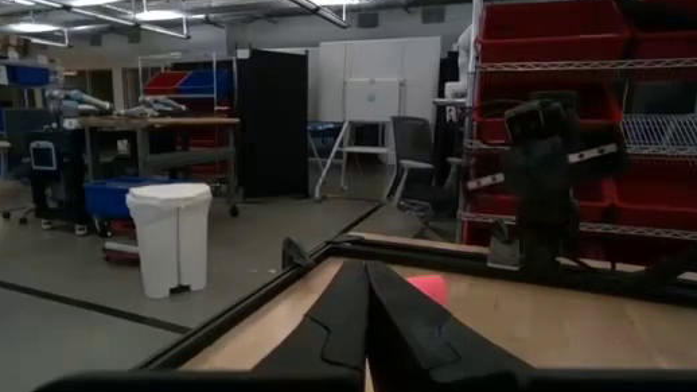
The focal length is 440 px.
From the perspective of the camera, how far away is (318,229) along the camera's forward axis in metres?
3.88

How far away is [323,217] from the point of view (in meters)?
4.32

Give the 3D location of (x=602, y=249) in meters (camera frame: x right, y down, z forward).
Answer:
(1.103, 0.236, 1.947)

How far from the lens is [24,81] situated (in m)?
4.69

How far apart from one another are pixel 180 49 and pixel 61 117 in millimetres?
2780

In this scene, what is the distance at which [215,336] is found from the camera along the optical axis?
0.51 metres

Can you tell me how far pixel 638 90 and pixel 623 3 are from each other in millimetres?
505

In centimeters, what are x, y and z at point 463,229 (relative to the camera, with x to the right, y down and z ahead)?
(55.0, 16.3, 212.9)

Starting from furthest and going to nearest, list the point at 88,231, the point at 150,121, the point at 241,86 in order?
the point at 241,86 → the point at 88,231 → the point at 150,121

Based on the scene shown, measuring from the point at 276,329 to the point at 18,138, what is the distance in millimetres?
4017

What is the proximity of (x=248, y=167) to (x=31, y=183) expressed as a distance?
2007mm

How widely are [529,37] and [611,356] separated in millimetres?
1765

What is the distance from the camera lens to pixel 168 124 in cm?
332.0

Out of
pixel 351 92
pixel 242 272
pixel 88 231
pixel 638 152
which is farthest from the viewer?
pixel 351 92

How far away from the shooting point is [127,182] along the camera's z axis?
295.5cm

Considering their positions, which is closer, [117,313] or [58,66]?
[117,313]

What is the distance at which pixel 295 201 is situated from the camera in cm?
497.4

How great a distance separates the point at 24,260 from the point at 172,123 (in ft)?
4.67

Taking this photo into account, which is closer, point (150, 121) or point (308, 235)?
point (150, 121)

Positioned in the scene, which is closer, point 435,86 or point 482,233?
point 482,233

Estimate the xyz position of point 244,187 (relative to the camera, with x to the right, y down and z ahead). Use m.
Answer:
(-1.155, -0.087, 4.753)

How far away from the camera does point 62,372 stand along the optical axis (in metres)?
1.69

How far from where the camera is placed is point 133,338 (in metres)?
1.97
